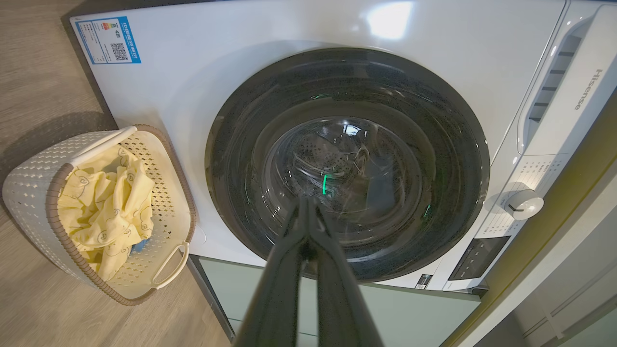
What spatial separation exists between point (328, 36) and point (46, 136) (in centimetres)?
47.7

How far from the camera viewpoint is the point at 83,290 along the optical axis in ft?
1.428

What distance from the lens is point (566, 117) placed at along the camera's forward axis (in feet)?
1.036

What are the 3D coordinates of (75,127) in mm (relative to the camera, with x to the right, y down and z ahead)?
(-420, -73, 409)

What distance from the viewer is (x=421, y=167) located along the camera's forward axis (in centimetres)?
39.6

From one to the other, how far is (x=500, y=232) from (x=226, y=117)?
53.4 cm

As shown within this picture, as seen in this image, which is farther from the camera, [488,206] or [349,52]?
[488,206]

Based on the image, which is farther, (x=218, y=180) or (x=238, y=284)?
(x=238, y=284)

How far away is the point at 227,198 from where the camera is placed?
1.493 feet

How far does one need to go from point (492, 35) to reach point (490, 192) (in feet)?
0.825

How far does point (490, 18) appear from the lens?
0.270 metres

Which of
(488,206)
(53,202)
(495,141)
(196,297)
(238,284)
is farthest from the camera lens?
(196,297)

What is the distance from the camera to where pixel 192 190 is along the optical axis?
523 millimetres

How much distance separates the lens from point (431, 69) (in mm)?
309

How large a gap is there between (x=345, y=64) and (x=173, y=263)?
50.3cm

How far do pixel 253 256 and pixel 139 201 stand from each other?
0.304 m

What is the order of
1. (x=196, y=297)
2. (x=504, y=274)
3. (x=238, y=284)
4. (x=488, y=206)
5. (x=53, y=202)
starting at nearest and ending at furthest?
1. (x=53, y=202)
2. (x=488, y=206)
3. (x=504, y=274)
4. (x=238, y=284)
5. (x=196, y=297)

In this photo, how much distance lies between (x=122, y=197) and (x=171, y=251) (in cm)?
16.5

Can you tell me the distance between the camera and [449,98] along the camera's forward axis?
308 mm

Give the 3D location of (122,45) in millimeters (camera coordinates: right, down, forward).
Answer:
(-300, -200, 369)

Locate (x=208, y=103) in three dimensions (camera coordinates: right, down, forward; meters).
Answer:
(-0.167, -0.108, 0.396)

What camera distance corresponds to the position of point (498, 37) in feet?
0.911

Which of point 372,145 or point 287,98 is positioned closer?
point 287,98
